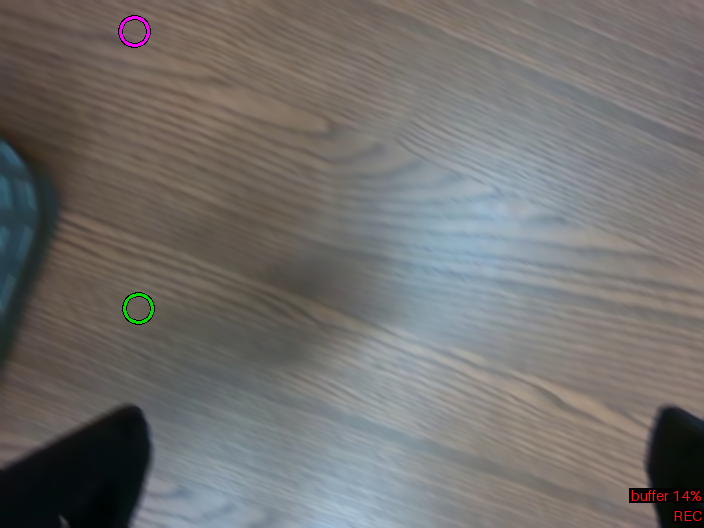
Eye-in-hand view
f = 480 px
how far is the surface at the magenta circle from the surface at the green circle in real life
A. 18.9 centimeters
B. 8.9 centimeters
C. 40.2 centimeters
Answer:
A. 18.9 centimeters
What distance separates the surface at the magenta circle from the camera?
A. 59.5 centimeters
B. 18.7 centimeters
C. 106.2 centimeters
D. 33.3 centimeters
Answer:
D. 33.3 centimeters
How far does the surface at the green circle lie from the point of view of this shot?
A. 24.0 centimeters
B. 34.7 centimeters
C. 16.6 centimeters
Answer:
B. 34.7 centimeters
